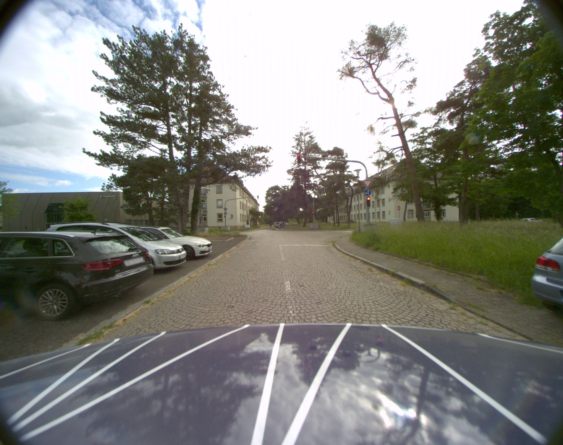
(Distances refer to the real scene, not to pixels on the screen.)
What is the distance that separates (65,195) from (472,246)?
72789 mm

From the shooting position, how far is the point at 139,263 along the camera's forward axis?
4.26m

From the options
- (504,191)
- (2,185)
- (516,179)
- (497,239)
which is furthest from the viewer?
(2,185)

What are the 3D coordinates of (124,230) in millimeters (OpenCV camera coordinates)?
(-5292, 195, 6603)

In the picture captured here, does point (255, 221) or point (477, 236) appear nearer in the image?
point (477, 236)

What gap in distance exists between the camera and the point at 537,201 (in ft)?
50.1

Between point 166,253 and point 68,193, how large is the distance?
6452 cm

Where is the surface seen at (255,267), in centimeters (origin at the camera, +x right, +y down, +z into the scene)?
(-103, 161, 754)

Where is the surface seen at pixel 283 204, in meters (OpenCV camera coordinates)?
(0.13, -5.75, 55.94)

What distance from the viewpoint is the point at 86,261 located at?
3.33 m

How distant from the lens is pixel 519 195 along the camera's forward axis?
15.1m

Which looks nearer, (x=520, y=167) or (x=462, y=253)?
(x=462, y=253)

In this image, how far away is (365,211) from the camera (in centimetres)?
6718

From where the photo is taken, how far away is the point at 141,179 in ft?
69.8

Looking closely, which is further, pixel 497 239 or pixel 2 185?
pixel 2 185

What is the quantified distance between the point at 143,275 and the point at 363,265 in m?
6.84

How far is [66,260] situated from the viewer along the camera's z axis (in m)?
3.35

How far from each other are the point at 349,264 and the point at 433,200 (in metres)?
25.0

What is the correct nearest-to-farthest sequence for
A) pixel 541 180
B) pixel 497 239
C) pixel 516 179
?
pixel 497 239 < pixel 541 180 < pixel 516 179

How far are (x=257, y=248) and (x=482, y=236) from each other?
10.4 meters

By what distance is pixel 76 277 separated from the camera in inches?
126

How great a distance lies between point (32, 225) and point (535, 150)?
86201mm

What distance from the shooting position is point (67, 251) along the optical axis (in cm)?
340
